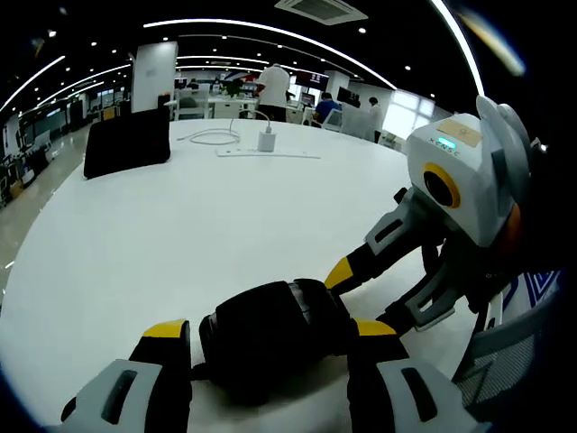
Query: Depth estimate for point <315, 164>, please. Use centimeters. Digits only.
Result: 48.3
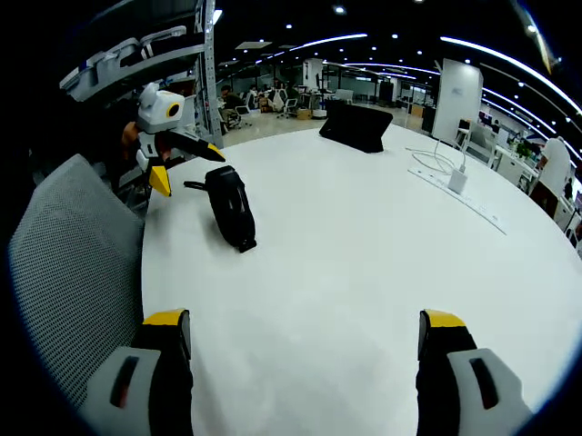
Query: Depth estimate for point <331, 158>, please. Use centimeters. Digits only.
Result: 46.3
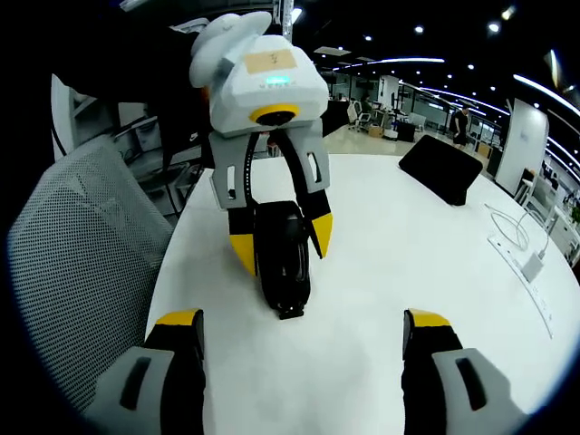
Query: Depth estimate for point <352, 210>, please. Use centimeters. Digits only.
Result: 31.8
